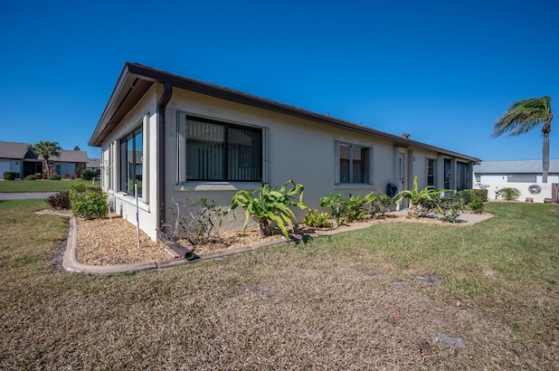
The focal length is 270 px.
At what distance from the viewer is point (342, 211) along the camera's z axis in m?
7.06

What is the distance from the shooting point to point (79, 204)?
7.43 metres

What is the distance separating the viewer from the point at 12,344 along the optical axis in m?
2.02

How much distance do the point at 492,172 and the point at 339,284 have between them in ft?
153

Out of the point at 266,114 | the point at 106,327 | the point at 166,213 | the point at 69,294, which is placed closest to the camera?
the point at 106,327

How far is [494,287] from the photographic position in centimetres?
323

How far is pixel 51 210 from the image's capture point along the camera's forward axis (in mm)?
10028

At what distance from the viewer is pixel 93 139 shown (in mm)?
11874

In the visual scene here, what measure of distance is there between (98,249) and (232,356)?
12.4 ft

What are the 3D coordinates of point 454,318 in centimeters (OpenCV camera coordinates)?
(163, 124, 251)

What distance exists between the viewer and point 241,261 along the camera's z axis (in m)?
4.15

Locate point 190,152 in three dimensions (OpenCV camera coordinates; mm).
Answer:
(-1796, -664, 5409)

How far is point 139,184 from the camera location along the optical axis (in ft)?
21.1

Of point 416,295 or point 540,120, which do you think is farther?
point 540,120

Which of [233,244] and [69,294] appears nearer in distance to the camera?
[69,294]

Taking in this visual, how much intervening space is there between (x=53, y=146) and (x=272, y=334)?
4918 cm

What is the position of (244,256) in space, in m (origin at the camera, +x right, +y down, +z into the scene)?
(-0.57, 1.16, 4.37)

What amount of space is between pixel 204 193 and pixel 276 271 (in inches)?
97.4

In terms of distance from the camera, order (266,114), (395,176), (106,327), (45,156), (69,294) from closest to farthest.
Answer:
1. (106,327)
2. (69,294)
3. (266,114)
4. (395,176)
5. (45,156)

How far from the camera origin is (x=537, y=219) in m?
8.98

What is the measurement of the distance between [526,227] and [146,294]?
9131 mm

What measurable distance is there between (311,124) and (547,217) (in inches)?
363

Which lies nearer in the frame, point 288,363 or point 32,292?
point 288,363
